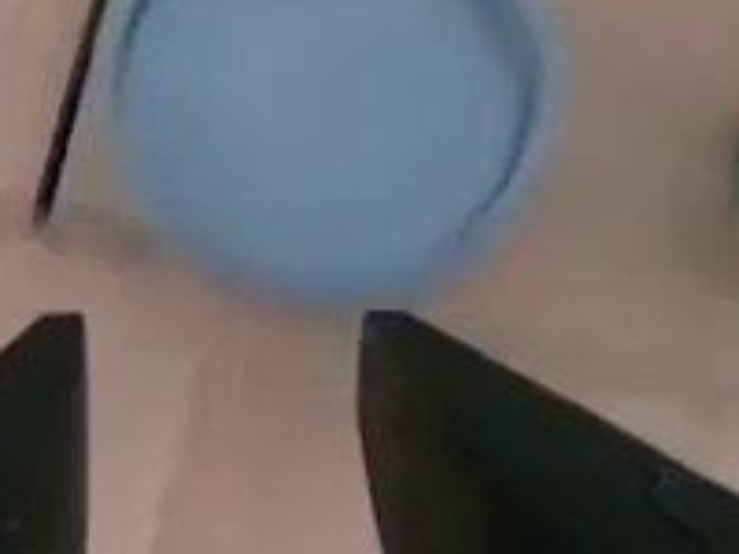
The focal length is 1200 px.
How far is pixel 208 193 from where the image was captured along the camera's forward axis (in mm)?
159

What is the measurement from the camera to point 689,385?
197 millimetres

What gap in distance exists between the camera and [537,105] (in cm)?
16.1

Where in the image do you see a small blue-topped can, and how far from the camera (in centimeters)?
(330, 83), 16.2 centimeters

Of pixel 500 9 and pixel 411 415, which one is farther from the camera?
pixel 500 9

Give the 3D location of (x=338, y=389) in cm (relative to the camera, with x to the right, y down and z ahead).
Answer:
(-0.7, 2.2, 23.8)

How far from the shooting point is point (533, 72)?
0.163 meters

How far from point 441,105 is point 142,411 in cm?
10.5

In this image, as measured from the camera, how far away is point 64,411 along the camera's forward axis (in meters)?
0.081

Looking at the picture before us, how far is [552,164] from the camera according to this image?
196 millimetres

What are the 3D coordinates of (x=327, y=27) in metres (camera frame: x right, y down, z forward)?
(-0.006, -0.034, 0.162)

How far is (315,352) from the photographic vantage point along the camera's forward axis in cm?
23.8

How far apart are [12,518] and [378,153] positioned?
4.11 inches

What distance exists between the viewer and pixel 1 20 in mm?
234

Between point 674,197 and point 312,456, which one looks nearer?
point 674,197

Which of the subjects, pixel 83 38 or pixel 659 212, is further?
pixel 83 38

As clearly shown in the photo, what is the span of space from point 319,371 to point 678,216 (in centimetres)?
7.6

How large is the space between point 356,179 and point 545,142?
0.025 m
